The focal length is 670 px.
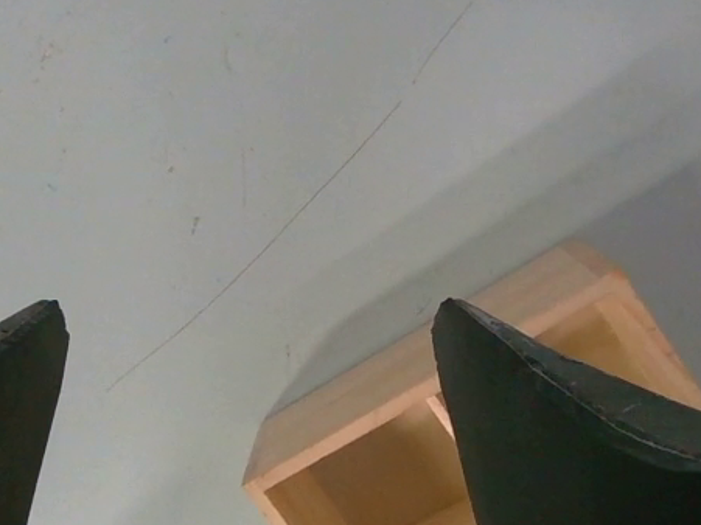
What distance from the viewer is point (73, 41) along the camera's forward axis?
27.3 centimetres

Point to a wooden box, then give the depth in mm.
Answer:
[395,406], 252 mm

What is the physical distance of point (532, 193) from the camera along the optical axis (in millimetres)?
286

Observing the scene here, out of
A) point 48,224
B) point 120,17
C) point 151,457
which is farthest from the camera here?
point 151,457

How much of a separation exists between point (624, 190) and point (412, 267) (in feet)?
0.29

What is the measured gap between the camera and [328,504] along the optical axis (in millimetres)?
313

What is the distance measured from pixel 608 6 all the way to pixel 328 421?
193 mm

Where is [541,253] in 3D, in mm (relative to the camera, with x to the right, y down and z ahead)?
(78, -4, 293)

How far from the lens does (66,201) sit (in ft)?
0.95

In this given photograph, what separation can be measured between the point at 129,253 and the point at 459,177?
14.8 centimetres

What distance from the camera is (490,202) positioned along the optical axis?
0.943 feet

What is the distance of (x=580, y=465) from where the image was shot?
90mm

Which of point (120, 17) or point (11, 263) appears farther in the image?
point (11, 263)

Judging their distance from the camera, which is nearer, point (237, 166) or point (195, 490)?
point (237, 166)

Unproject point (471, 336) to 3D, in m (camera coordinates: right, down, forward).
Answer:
(0.022, 0.014, 0.130)

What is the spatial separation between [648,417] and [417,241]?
8.07 inches

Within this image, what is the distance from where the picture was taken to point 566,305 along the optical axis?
0.795 feet

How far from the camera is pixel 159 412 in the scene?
31.3cm
